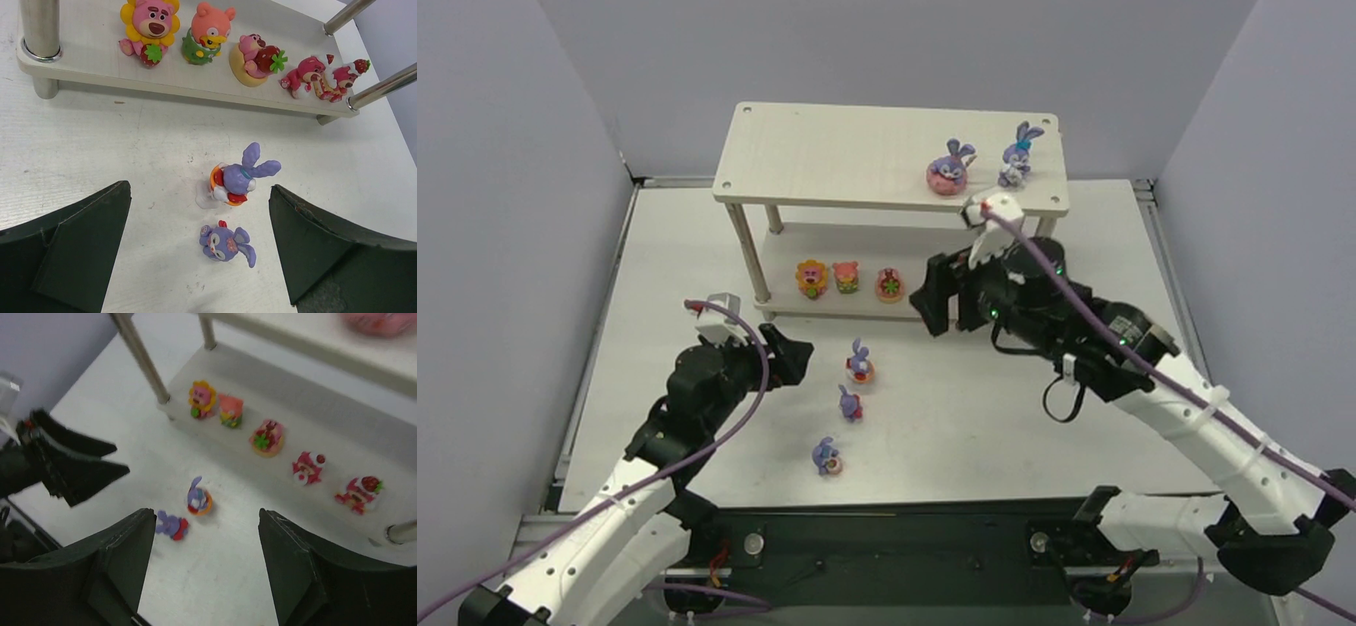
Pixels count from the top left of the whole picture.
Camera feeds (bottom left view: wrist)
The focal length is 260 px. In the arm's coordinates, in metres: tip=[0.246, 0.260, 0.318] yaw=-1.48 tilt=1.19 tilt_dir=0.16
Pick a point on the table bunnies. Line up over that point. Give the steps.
Table bunnies: pixel (197, 499)
Where the gripper would land: (237, 536)
Offset right in the picture ≈ -0.059 m
Offset up in the picture ≈ 0.055 m
Picture right, in the arm's axes = (cos(yaw), sin(yaw)) = (cos(-1.48), sin(-1.48)) = (0.091, -0.996)
Picture up, in the arm's axes = (-sin(yaw), cos(yaw)) = (0.996, 0.091)
Move = offset right × picture right + offset up × picture up = -0.059 × (0.091, -0.996) + 0.055 × (0.996, 0.091) = (0.049, 0.064) m
Goal = tip + move = (0.246, 0.260) + (0.049, 0.064) = (0.295, 0.324) m
Length of the move = √(0.049² + 0.064²) = 0.081 m
Lined up before moving (within 0.02 m)? 0.081 ≥ 0.02, so no
